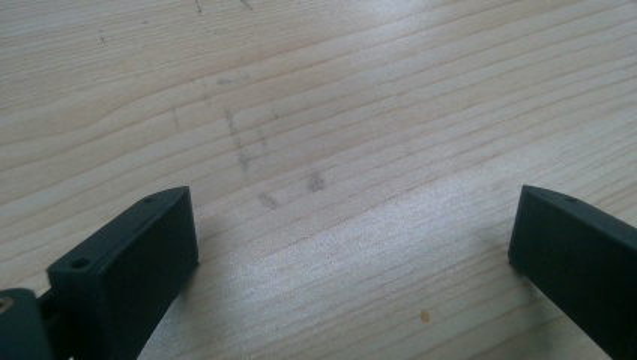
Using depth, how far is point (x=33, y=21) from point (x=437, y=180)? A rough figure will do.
approximately 19 centimetres

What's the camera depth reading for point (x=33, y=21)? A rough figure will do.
approximately 15 centimetres

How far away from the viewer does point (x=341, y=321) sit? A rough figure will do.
approximately 9 centimetres

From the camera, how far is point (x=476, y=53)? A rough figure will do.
approximately 14 centimetres

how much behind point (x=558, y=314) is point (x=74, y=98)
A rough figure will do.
approximately 4 centimetres

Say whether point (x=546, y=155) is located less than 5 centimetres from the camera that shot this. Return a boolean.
false

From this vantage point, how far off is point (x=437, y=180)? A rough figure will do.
approximately 11 centimetres

